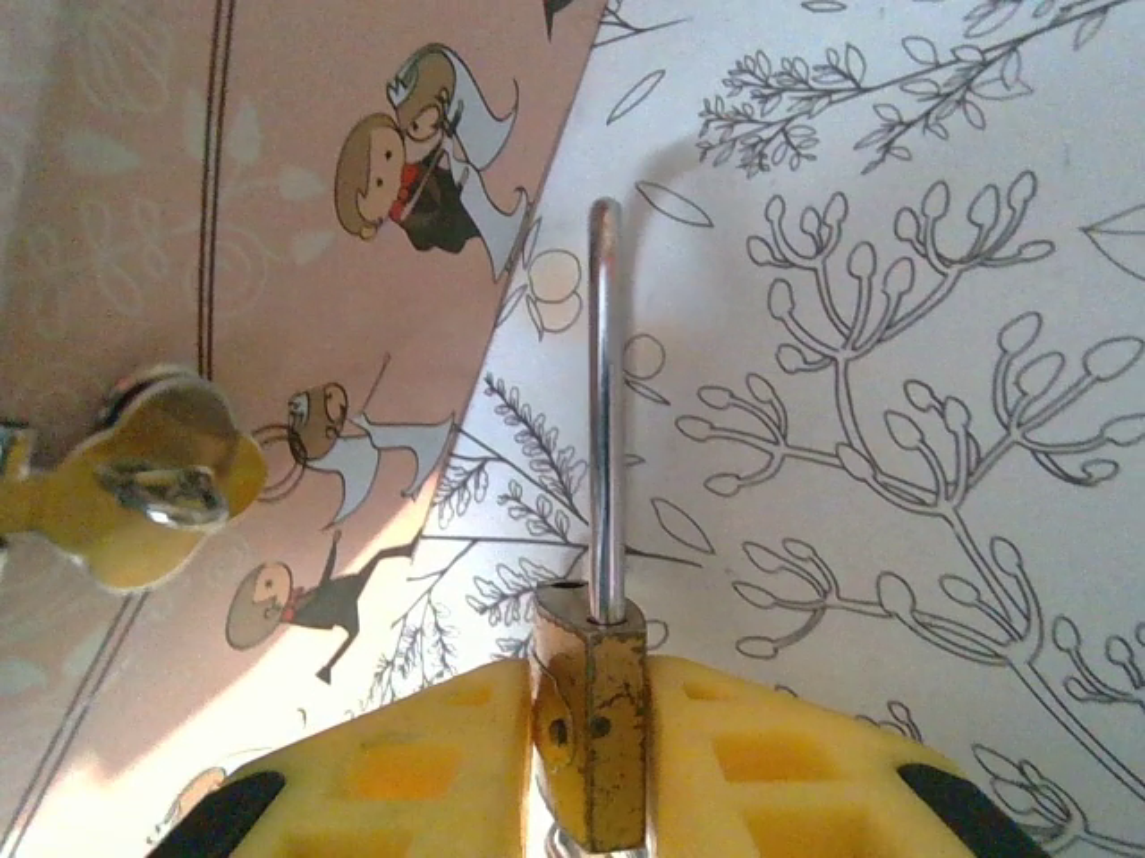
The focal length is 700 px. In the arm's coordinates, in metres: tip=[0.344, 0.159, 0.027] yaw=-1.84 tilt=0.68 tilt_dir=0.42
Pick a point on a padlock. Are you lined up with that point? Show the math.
Padlock: pixel (591, 706)
Where the gripper would land if lowered straight down: (586, 694)
Gap right in the image ≈ 0.005 m
Gap up in the image ≈ 0.001 m
Image right, in the arm's axes = (cos(yaw), sin(yaw)) = (cos(-1.84), sin(-1.84)) = (-0.266, -0.964)
Image up, in the arm's axes = (-sin(yaw), cos(yaw)) = (0.964, -0.266)
Move = gap right * image right + gap up * image up = 0.005 * (-0.266, -0.964) + 0.001 * (0.964, -0.266) = (0.000, -0.005) m
New position = tip + move = (0.344, 0.159) + (0.000, -0.005) = (0.344, 0.154) m
Length of the move = sqrt(0.000^2 + (-0.005)^2) = 0.005 m
Lined up (within 0.02 m)? 0.005 < 0.02, so yes
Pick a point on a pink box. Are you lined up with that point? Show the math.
Pink box: pixel (269, 197)
Where the gripper would land if lowered straight down: (586, 694)
Gap right in the image ≈ -0.016 m
Gap up in the image ≈ 0.058 m
Image right, in the arm's axes = (cos(yaw), sin(yaw)) = (cos(-1.84), sin(-1.84)) = (-0.266, -0.964)
Image up, in the arm's axes = (-sin(yaw), cos(yaw)) = (0.964, -0.266)
Move = gap right * image right + gap up * image up = -0.016 * (-0.266, -0.964) + 0.058 * (0.964, -0.266) = (0.060, 0.000) m
New position = tip + move = (0.344, 0.159) + (0.060, 0.000) = (0.404, 0.159) m
Length of the move = sqrt(0.060^2 + 0.000^2) = 0.060 m
Lined up (within 0.02 m)? 0.060 >= 0.02, so no
